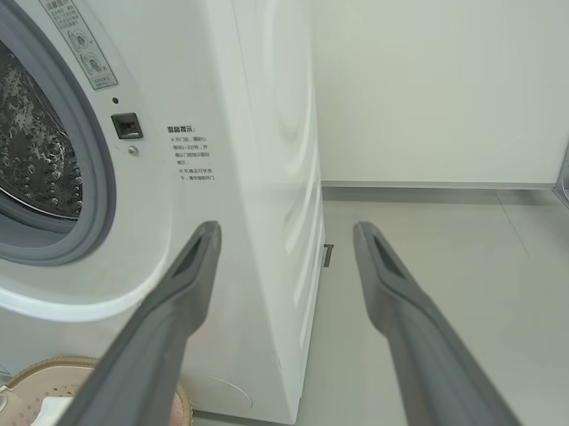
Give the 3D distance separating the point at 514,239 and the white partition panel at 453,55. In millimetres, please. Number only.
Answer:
450
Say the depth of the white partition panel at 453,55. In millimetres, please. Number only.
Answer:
748
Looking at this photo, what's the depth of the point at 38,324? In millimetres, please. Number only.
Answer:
448
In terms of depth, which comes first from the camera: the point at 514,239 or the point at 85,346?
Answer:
point at 85,346
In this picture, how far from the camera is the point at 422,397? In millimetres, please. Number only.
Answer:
63
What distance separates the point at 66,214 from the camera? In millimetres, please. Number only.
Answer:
457
